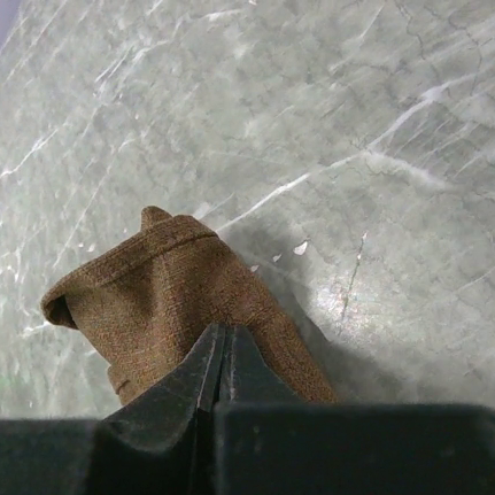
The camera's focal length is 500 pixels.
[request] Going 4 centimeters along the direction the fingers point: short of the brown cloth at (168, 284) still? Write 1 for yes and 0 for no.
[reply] 0
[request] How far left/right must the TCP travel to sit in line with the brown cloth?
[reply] left 2.0 centimeters
